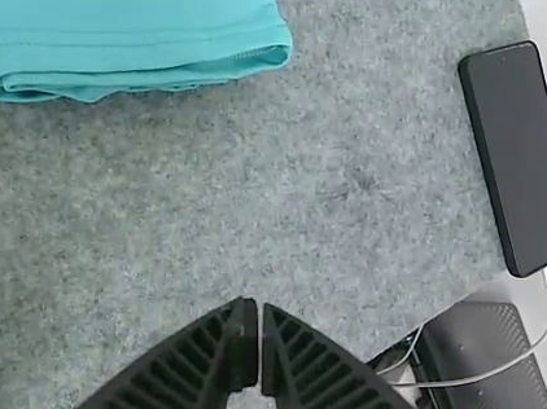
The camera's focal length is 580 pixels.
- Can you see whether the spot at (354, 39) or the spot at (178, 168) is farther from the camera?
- The spot at (354, 39)
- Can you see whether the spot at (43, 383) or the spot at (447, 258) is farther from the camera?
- The spot at (447, 258)
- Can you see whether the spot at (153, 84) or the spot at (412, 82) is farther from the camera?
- The spot at (412, 82)
